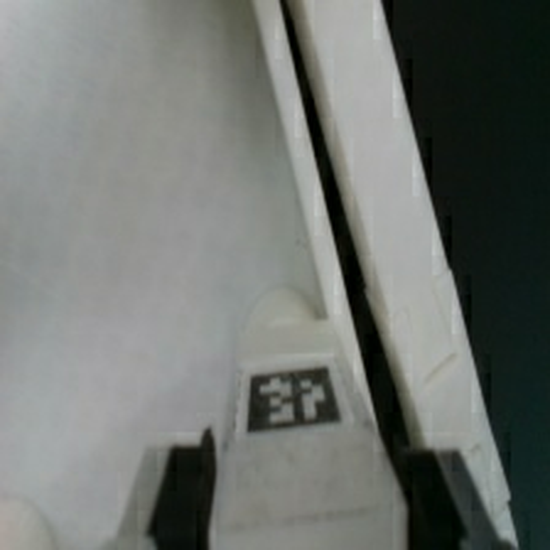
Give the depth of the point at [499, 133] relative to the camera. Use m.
0.146 m
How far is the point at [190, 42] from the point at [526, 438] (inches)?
6.2 in
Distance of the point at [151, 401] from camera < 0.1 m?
No
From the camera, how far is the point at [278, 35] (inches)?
4.4 in
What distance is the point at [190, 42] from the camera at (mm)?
138 mm
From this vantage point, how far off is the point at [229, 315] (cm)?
14.8 cm
